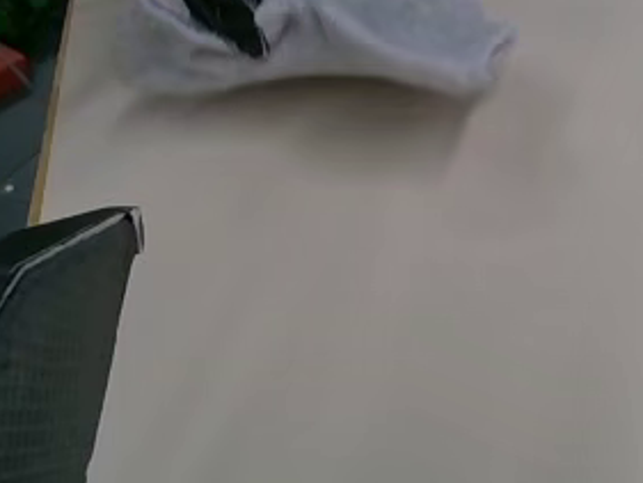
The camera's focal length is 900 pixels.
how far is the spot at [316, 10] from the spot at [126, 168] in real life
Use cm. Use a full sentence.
The spot at [126, 168] and the spot at [316, 10] sit about 9cm from each other.
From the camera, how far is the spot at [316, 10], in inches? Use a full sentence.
From the lens, the spot at [316, 10] is about 13in away.
